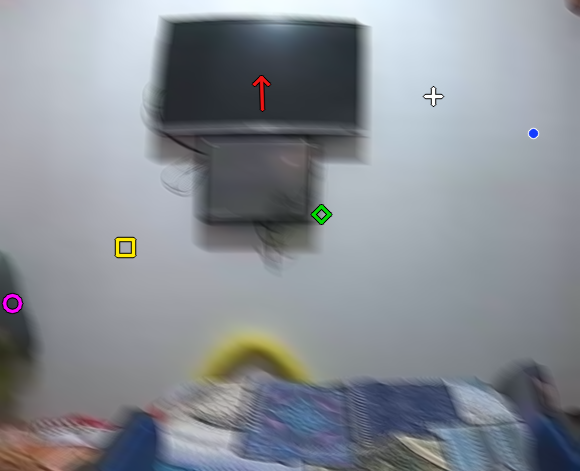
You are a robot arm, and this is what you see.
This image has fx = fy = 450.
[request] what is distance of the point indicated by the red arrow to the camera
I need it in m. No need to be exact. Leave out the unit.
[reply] 1.5
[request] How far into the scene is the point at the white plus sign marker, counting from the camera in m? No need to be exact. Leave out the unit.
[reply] 1.6
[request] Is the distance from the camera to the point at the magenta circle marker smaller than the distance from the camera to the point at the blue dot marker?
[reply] Yes.
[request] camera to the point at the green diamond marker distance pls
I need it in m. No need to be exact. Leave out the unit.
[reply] 1.6
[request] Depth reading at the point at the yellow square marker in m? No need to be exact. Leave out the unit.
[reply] 1.5
